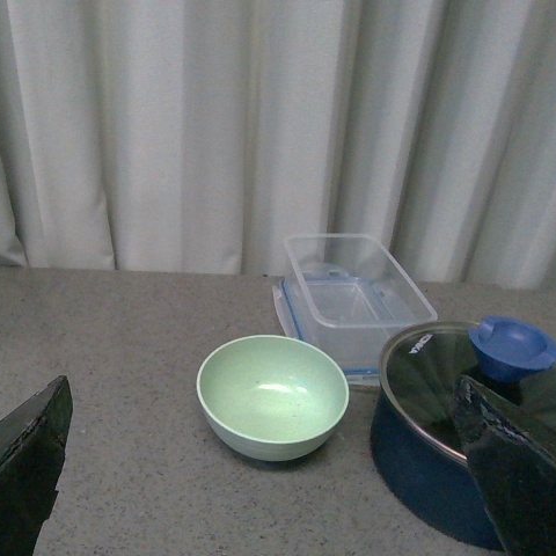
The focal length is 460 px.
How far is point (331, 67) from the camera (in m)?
0.552
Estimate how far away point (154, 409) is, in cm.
46.5
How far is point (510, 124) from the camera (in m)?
0.593
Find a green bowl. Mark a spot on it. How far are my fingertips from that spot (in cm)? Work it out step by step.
Where the fingertips would meet: at (250, 387), depth ≈ 10.0 cm
Green bowl: at (272, 393), depth ≈ 47.3 cm
Ahead = object depth - fingertip depth = 47.3 - 10.0 = 37.3 cm
Right of the fingertips ≈ 5.2 cm
Down from the fingertips ≈ 9.0 cm
Total distance = sqrt(ahead^2 + right^2 + down^2) = sqrt(37.3^2 + 5.2^2 + 9.0^2) = 38.7 cm
